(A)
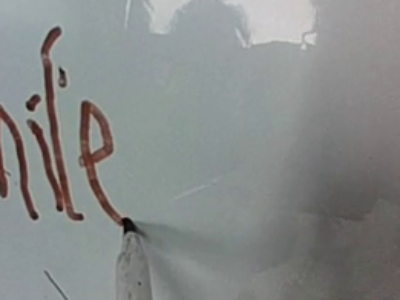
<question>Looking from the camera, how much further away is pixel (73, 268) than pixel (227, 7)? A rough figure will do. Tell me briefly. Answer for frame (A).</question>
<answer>4 centimetres behind.</answer>
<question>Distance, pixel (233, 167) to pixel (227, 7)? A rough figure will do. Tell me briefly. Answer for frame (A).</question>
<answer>Straight line: 4 centimetres.</answer>
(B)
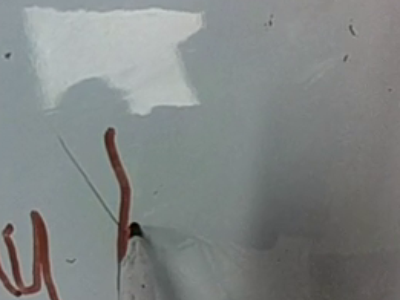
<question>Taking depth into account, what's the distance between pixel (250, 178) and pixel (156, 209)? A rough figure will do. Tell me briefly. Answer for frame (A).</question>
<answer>Straight line: 3 centimetres.</answer>
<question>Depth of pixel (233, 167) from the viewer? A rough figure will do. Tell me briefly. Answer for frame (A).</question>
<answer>Somewhere near 13 centimetres.</answer>
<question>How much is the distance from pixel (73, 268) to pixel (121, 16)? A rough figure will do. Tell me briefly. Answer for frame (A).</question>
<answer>My estimate is 8 centimetres.</answer>
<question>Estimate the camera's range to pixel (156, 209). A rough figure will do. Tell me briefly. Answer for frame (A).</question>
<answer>Roughly 14 centimetres from the viewpoint.</answer>
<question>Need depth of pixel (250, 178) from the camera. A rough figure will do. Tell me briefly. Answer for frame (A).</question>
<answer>Approximately 13 centimetres.</answer>
